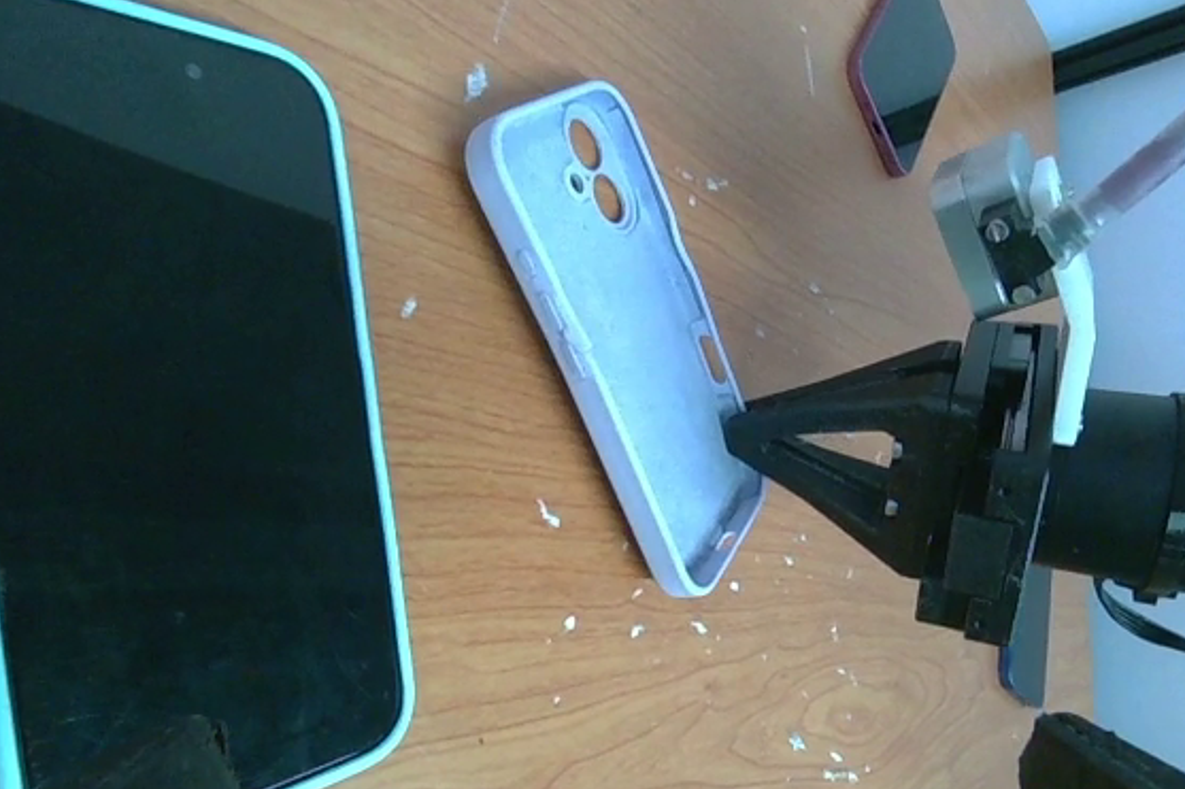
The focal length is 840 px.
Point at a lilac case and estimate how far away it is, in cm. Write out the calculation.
Pixel: (609, 283)
Edge pixels: (530, 102), (736, 546)
Size in the image = sqrt((736 - 530)**2 + (546 - 102)**2) = 489 px
Actual size ~ 15.3 cm
Depth = focal length * actual size / size in the image = 840 * 15.3 / 489 = 26.3 cm
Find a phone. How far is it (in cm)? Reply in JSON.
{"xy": [164, 475], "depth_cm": 14.7}
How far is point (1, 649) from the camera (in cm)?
12.6
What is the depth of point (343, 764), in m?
0.17
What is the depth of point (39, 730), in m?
0.13
